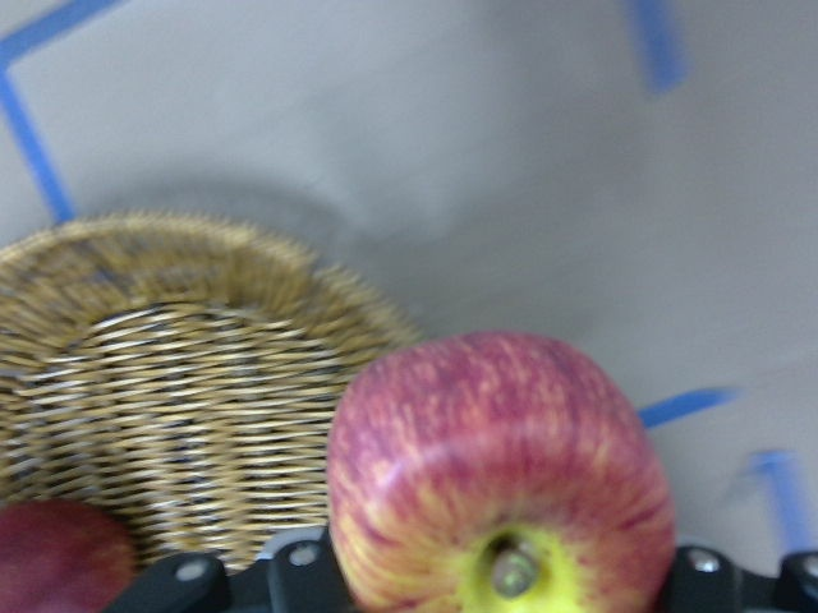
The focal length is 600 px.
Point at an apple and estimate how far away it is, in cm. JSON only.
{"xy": [499, 484], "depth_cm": 9.9}
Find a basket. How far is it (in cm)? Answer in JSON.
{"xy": [183, 351], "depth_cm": 21.8}
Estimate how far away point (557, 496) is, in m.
0.101
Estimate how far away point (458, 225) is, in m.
0.209
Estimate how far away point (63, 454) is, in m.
0.227
